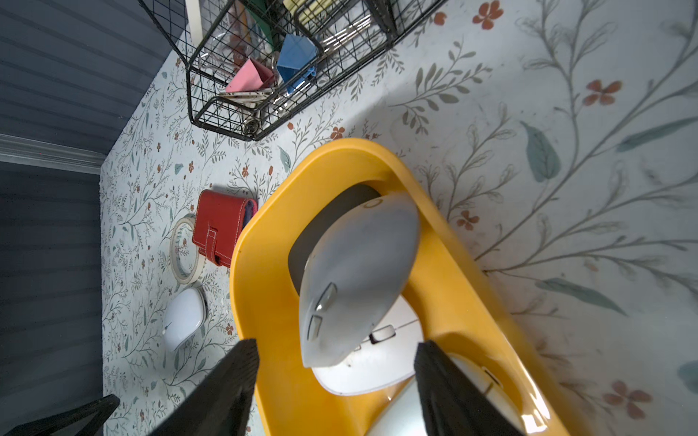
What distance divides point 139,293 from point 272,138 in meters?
0.434

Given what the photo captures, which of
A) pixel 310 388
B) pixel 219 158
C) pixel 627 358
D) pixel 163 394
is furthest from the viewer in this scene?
pixel 163 394

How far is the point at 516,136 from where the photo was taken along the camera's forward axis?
150 millimetres

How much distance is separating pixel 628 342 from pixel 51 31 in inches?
29.91

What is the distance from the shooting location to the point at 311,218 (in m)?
0.204

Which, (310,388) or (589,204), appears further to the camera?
(310,388)

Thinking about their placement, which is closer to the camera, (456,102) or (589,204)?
(589,204)

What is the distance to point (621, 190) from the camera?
0.127 m

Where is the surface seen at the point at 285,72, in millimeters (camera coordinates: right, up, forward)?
(-54, 115, 203)

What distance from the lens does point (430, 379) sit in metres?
0.087

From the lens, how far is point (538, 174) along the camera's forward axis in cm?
14.4

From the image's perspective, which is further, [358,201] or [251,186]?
[251,186]

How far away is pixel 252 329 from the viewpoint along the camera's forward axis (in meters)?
0.184

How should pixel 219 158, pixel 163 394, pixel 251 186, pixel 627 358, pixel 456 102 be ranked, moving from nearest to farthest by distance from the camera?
pixel 627 358 < pixel 456 102 < pixel 251 186 < pixel 219 158 < pixel 163 394

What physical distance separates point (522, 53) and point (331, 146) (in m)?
0.126

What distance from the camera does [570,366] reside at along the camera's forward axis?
135 mm

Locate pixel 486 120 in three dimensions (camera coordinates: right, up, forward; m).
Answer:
(0.087, 0.058, 0.158)

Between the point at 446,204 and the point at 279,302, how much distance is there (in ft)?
0.501

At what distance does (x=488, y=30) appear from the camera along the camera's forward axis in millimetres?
159

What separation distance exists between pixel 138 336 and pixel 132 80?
0.490 meters

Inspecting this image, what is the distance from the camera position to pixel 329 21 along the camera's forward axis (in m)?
0.221

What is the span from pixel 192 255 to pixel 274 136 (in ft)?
0.724

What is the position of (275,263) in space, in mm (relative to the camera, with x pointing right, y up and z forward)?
(-65, -37, 214)
